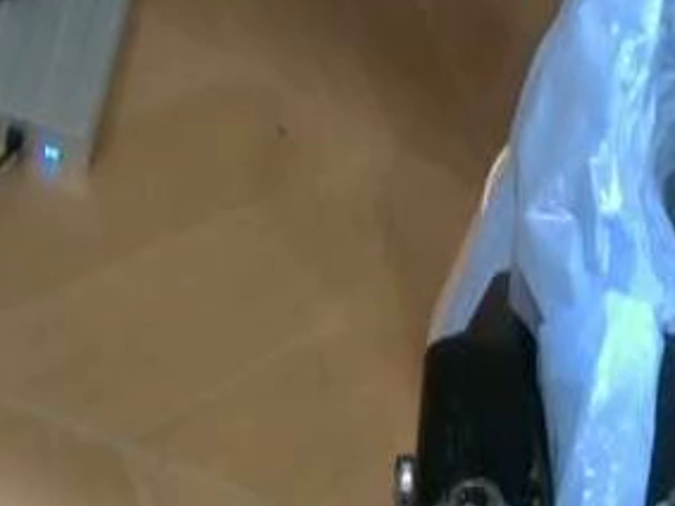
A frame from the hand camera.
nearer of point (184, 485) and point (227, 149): point (184, 485)
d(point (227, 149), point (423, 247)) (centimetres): 25.6
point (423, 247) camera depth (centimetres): 100.1
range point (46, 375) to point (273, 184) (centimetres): 30.0
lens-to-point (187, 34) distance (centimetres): 102.4
